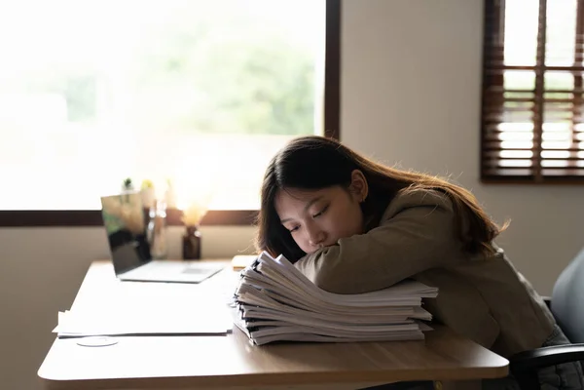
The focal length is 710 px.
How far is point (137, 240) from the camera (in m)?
2.227
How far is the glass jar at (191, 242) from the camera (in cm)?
246.1
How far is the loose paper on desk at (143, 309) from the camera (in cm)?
144.5
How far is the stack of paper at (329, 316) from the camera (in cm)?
125.3
